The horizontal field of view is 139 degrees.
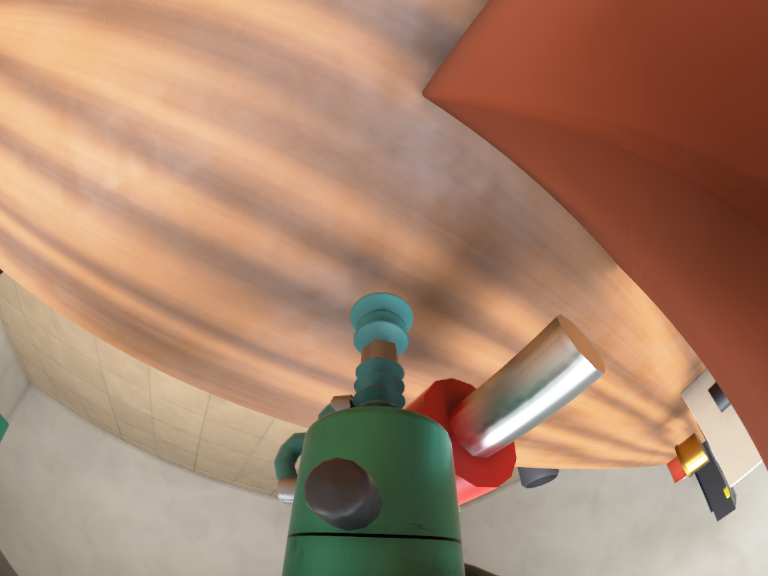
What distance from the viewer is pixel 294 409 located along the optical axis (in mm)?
217

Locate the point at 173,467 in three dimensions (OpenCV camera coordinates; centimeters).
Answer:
(-204.9, 174.7, 224.3)

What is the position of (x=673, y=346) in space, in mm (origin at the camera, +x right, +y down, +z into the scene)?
(279, 56, 210)

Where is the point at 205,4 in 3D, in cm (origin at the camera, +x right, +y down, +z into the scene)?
(-6.9, -11.0, 7.3)

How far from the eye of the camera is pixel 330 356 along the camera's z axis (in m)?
0.183

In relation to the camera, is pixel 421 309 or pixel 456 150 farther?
pixel 421 309

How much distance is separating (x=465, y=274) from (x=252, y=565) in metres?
3.374

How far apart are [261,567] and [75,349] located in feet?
8.046

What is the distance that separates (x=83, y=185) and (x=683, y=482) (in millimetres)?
2957

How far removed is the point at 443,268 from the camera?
15.0 centimetres

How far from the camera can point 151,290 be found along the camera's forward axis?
0.149 m

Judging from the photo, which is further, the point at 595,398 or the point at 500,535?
the point at 500,535

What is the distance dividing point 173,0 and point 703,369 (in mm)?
587

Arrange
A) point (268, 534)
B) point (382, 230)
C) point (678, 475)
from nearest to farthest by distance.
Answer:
1. point (382, 230)
2. point (678, 475)
3. point (268, 534)

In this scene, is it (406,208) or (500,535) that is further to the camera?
(500,535)

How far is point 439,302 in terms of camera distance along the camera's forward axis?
162 millimetres

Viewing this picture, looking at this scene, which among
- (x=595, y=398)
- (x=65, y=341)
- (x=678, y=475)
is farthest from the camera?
(x=65, y=341)

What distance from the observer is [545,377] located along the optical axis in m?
0.084

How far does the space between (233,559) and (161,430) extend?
142.3cm

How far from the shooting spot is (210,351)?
0.179 m

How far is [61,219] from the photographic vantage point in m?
0.116

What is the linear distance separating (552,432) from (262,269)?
1.017ft

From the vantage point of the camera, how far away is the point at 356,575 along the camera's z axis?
0.037 metres
